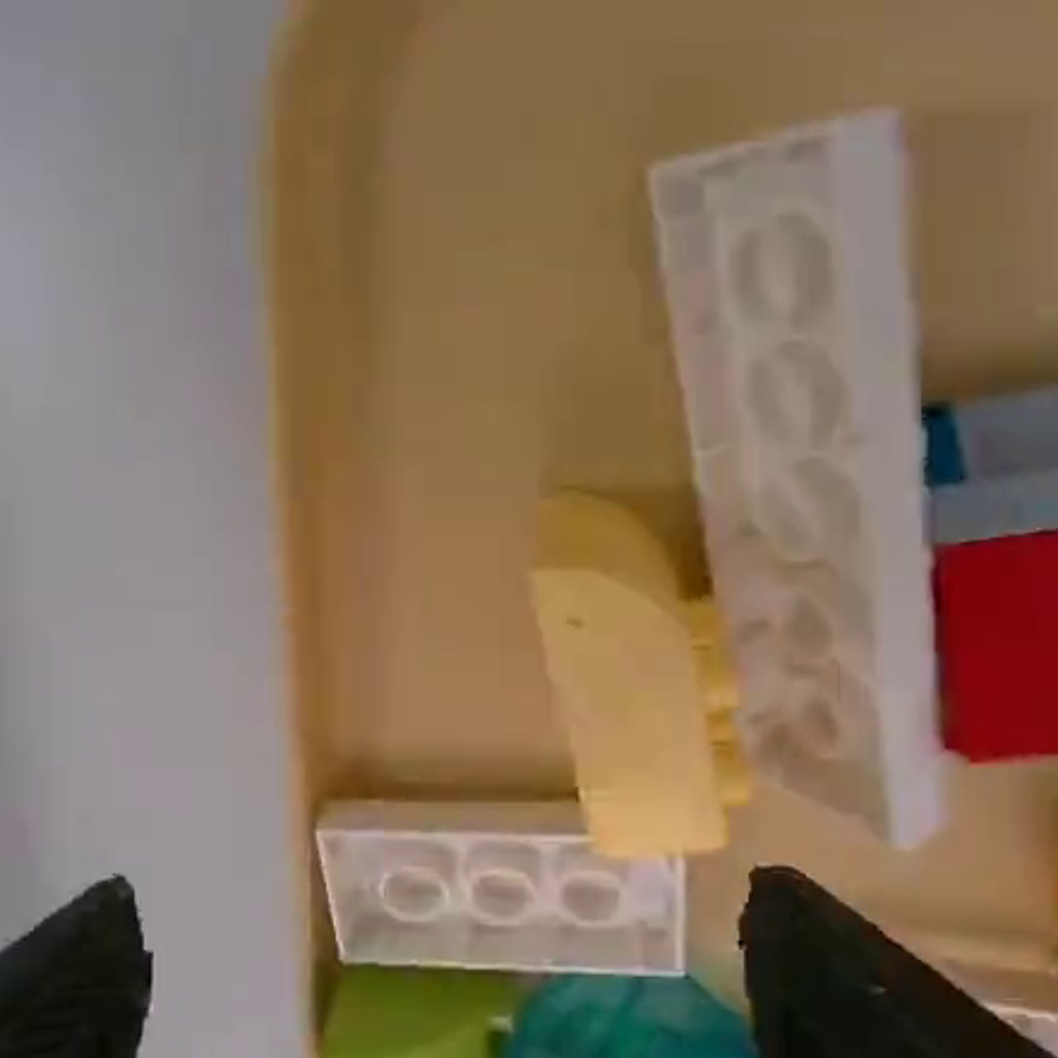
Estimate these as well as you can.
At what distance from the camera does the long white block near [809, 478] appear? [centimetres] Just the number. 12.8
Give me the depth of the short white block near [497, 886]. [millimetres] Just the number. 170
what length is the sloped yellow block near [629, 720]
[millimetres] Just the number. 56
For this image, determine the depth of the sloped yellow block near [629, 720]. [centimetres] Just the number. 13.3
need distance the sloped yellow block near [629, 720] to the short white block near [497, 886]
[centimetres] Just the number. 5.4
